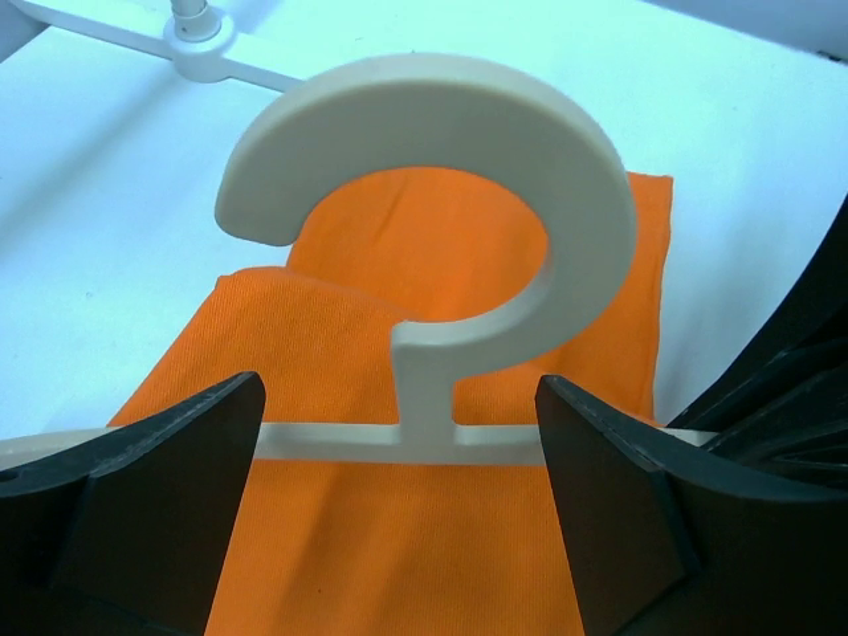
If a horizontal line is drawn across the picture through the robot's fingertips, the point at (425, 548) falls below it.
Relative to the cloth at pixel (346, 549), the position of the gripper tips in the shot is higher.
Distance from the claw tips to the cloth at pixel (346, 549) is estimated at 10 centimeters.
